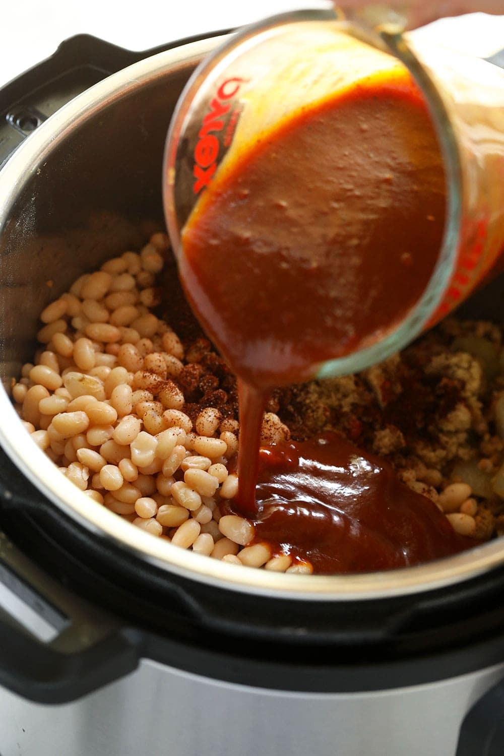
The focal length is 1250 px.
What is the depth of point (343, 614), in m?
0.358
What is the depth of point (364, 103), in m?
0.413
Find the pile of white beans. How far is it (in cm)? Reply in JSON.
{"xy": [134, 414], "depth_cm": 47.8}
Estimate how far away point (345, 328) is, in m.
0.376
